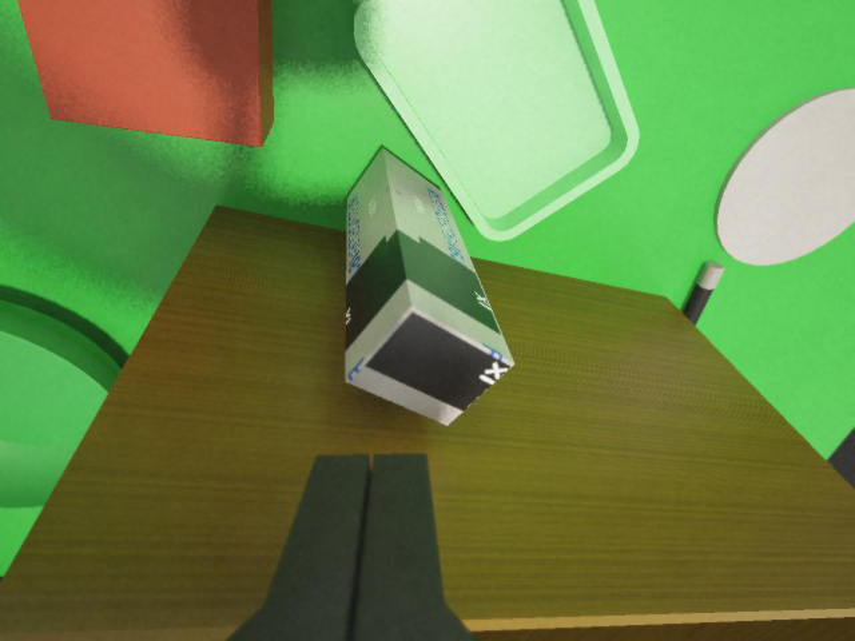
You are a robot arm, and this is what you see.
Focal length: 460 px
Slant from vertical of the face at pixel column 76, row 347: 10°
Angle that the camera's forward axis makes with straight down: 38°
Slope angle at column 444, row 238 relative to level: 90°
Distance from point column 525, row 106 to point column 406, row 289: 13.6cm
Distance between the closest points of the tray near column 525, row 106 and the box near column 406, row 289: 0.5cm
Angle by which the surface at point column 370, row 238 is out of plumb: 0°
